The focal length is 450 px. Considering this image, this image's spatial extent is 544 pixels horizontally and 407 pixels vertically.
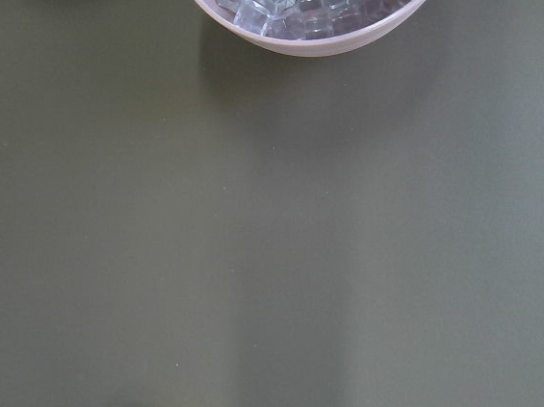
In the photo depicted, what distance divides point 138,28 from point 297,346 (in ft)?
1.02

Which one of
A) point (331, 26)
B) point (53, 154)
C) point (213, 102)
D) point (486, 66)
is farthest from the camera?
point (53, 154)

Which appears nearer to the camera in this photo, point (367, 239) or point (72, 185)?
point (367, 239)

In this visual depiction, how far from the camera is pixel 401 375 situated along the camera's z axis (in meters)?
0.34

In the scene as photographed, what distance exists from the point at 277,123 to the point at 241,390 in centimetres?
22.3

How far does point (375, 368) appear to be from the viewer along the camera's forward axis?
346mm

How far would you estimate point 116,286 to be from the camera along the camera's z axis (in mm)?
391

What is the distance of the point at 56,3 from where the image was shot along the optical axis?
41.8cm

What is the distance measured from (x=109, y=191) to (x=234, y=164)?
119mm

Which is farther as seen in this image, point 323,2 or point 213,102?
point 213,102

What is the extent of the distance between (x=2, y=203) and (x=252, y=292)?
0.848 ft

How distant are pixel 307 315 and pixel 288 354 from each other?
36 millimetres

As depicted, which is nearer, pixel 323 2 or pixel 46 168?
pixel 323 2

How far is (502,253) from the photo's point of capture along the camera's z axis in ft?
1.09

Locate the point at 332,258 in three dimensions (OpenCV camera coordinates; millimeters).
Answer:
(48, 44, 356)

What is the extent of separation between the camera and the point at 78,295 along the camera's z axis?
398 millimetres

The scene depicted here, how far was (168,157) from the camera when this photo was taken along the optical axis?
0.39 metres

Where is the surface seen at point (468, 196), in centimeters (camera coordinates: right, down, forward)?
(14.7, -0.5, 33.9)

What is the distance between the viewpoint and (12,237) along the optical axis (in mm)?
415

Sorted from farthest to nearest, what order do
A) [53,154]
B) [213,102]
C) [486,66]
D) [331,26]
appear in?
[53,154] → [213,102] → [486,66] → [331,26]

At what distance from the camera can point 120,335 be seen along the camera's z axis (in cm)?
38.8

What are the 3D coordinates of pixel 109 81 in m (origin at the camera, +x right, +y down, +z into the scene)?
(-0.148, -0.111, 0.403)

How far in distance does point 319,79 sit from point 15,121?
11.42 inches
